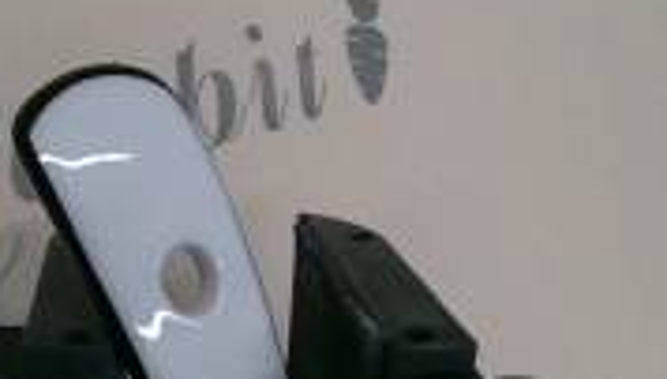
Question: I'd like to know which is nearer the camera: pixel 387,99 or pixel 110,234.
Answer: pixel 110,234

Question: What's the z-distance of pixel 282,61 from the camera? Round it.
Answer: 5 in

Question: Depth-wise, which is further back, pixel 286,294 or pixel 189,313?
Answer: pixel 286,294

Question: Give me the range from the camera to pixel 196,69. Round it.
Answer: 5 in

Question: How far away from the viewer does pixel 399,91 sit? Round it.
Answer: 6 in

